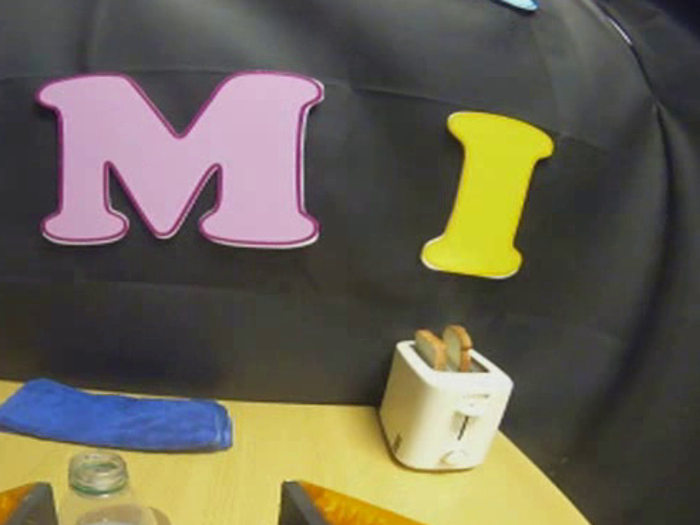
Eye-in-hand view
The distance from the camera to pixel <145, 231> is 627 mm.
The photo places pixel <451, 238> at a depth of 731 mm.
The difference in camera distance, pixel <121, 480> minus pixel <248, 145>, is -412 mm.
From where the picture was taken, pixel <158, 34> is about 575 mm away.
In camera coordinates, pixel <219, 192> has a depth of 639 mm.
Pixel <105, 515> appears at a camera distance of 211 mm.
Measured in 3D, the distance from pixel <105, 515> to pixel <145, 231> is 498 mm.
